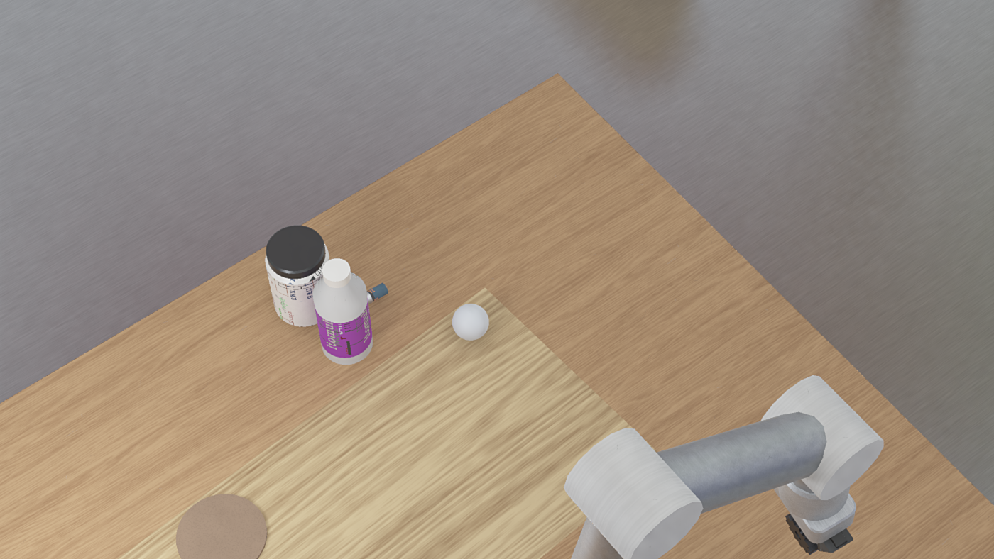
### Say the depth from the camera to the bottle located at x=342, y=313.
Roughly 6.3 ft.

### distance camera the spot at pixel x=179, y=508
Depth: 6.2 ft.

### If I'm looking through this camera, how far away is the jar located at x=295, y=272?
The jar located at x=295, y=272 sits about 6.3 ft away.

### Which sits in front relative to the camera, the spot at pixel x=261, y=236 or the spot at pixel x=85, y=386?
The spot at pixel x=85, y=386 is nearer the lens.

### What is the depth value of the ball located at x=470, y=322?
6.5 ft from the camera.

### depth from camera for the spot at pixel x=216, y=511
That's 6.2 ft.

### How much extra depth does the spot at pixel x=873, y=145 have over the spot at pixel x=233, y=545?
4.4 ft behind.

